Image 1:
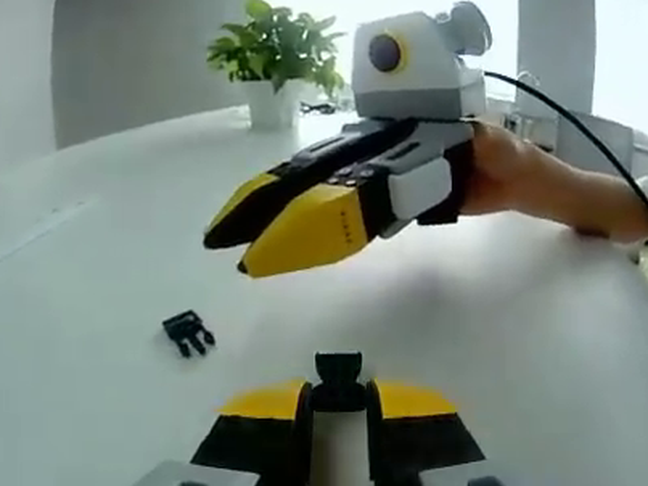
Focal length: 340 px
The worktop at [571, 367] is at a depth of 0.137 metres.
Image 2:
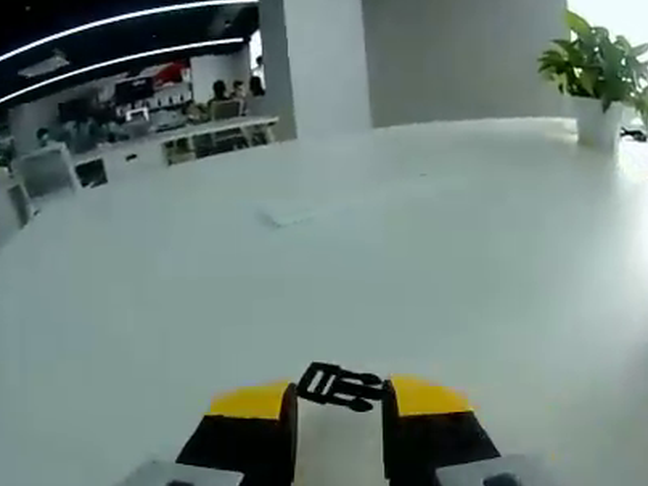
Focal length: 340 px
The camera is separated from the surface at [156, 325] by 0.206 metres.
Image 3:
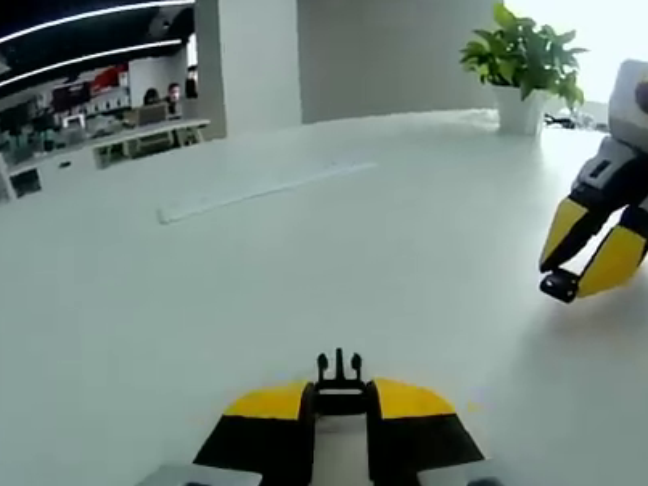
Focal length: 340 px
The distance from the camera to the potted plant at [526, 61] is 0.664 metres.
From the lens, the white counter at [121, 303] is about 0.206 metres away.
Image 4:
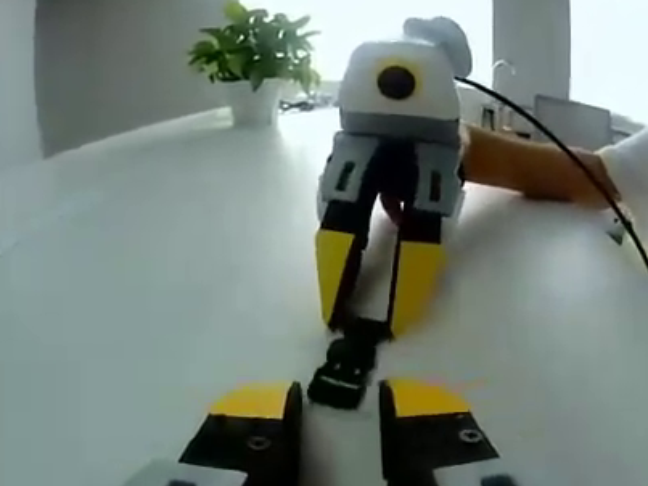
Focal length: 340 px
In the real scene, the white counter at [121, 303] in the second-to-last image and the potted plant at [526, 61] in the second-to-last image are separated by 0.944 metres, point to point.
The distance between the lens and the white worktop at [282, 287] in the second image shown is 0.240 metres.
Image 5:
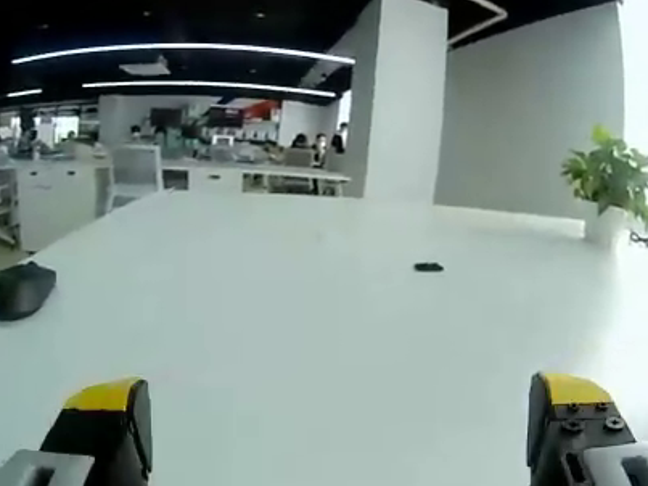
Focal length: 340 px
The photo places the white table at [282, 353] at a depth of 0.248 metres.
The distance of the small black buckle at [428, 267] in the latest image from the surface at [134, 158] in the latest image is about 2.295 metres.
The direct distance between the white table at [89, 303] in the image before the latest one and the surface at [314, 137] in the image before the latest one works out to 0.569 metres.
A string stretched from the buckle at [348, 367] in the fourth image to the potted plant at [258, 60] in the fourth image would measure 0.836 metres.
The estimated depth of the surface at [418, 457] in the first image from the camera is 0.066 metres.
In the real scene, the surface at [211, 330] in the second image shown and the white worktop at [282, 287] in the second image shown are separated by 0.062 metres, point to point.
